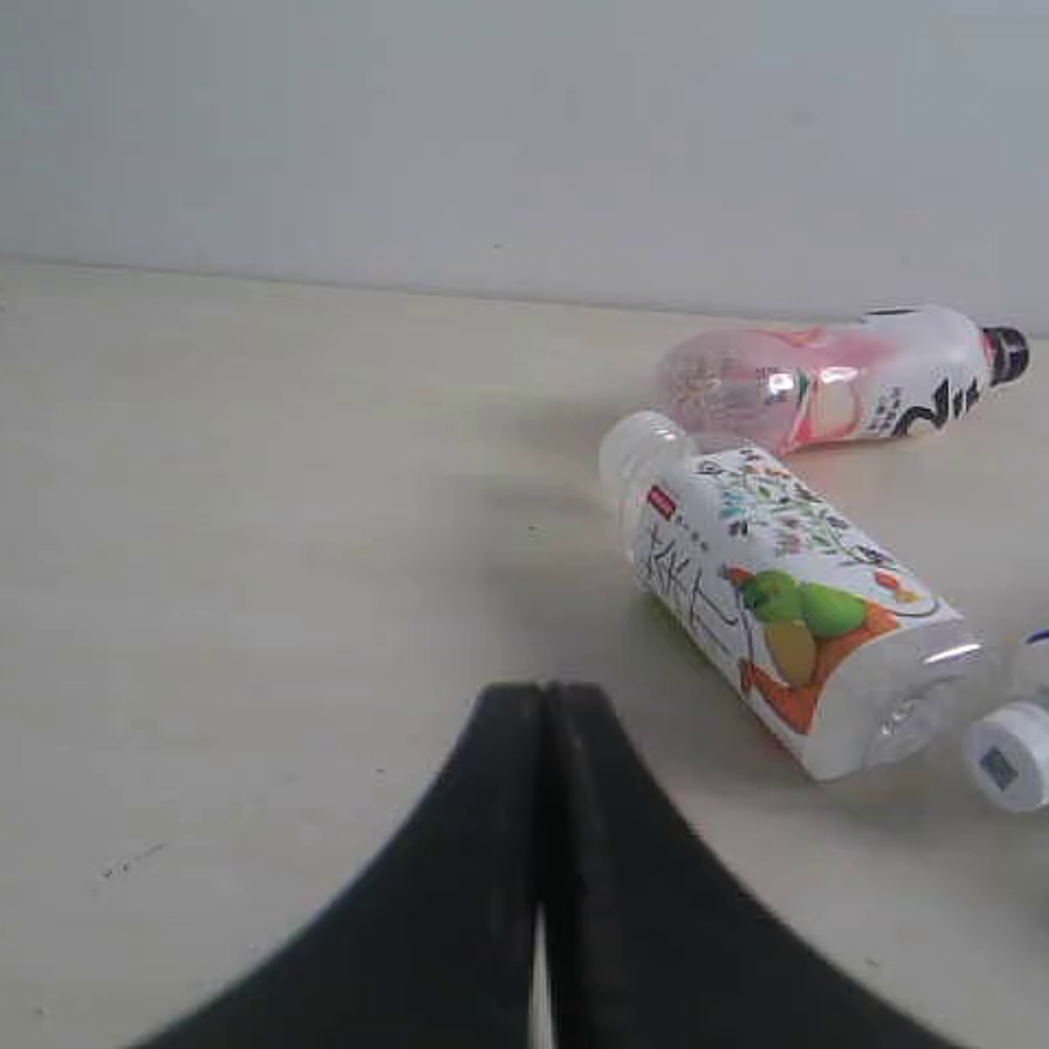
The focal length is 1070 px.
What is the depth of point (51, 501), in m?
0.47
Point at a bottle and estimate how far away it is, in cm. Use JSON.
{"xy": [844, 654], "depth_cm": 33.0}
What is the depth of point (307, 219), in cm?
66.9
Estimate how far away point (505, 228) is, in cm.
67.1
